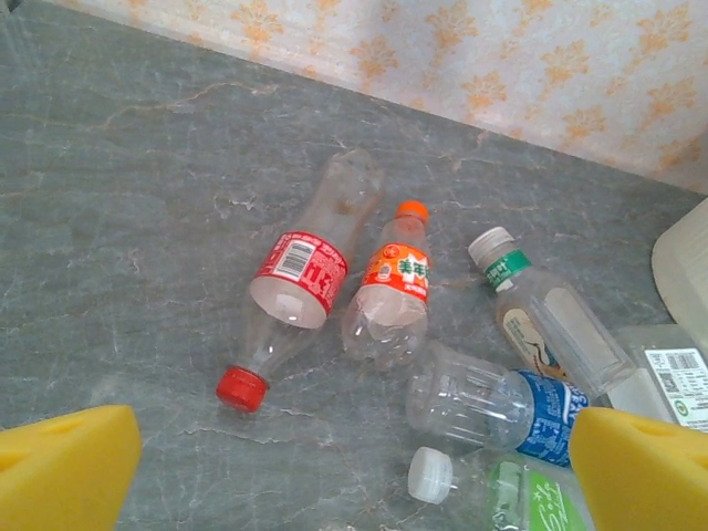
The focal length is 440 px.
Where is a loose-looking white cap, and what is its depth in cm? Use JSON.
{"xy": [431, 465], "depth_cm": 27.5}
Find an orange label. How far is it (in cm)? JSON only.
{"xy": [399, 266], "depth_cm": 33.3}
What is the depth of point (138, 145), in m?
0.407
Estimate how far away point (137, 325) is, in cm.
31.8
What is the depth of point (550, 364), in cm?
35.0
